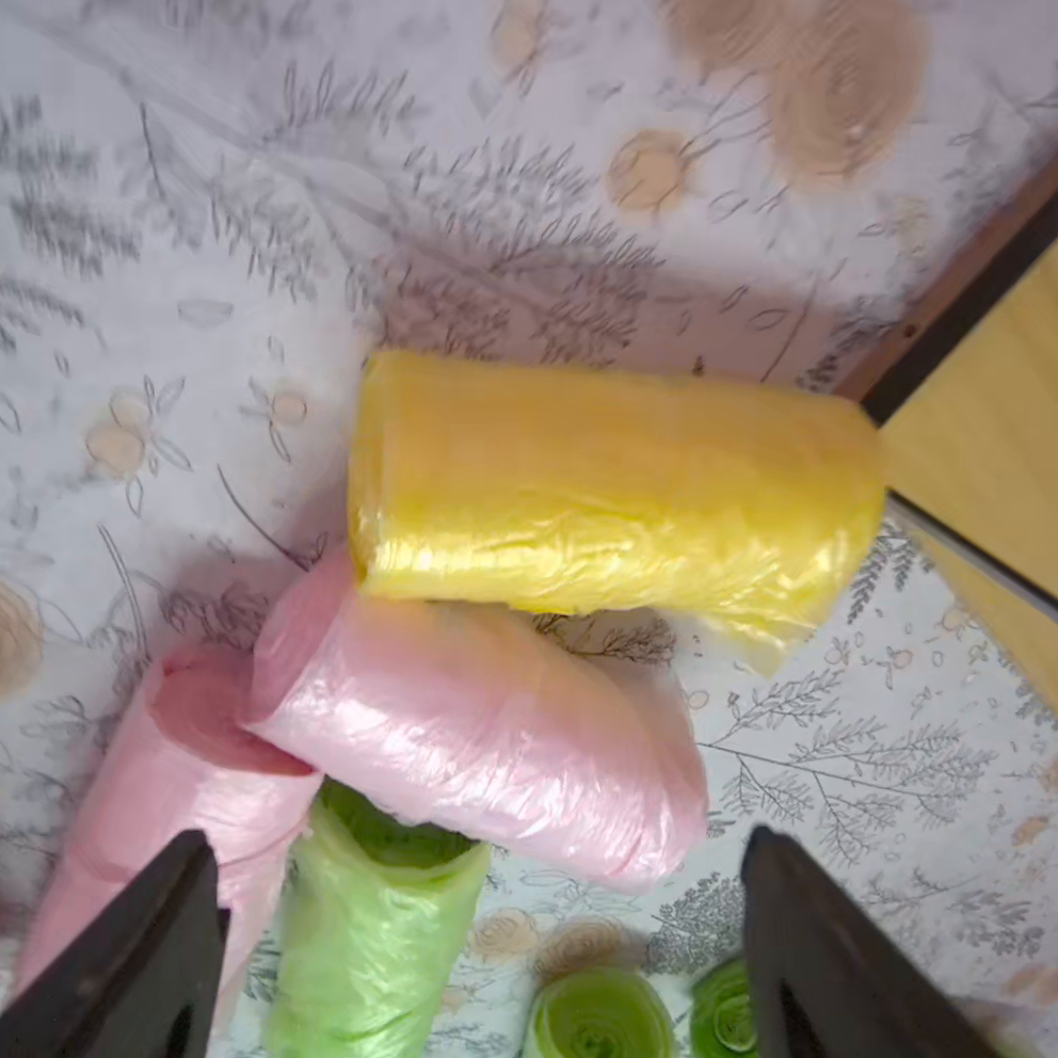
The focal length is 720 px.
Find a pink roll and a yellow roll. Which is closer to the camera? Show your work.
Pink roll: at (508, 739), depth ≈ 18.7 cm
Yellow roll: at (550, 491), depth ≈ 16.4 cm
Depths: 16.4 < 18.7
Closer: yellow roll
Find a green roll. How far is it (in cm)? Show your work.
Pixel: (599, 1015)
Endpoints: (530, 1017), (669, 1017)
Size in pixels = 669 - 530 = 139 px
Physical size ≈ 5.9 cm
Distance = focal length × physical size / size in pixels = 720 × 5.9 / 139 = 30.6 cm
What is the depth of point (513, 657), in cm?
18.7
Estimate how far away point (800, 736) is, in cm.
28.2
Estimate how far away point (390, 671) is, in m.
0.17
